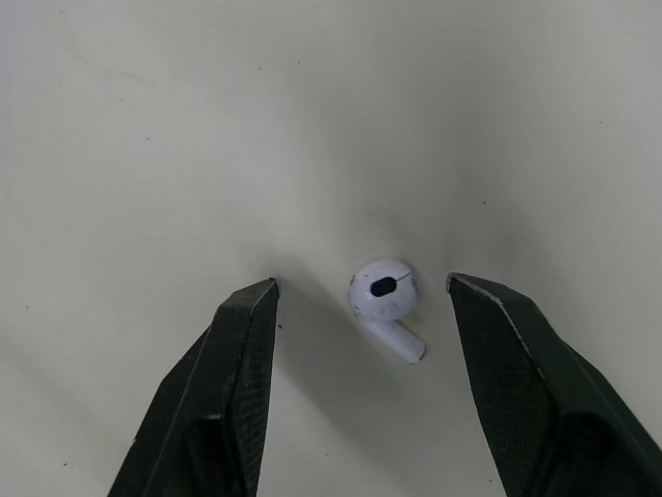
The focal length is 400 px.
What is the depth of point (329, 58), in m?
0.089
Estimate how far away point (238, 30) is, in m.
0.087
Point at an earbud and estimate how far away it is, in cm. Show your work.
Location: (386, 294)
Opposite edges: (356, 316), (411, 309)
Size in pixels = sqrt((411 - 356)**2 + (316 - 309)**2) = 55 px
Physical size ~ 1.4 cm
Distance from the camera = focal length * physical size / size in pixels = 400 * 1.4 / 55 = 10.2 cm
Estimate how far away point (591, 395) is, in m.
0.061
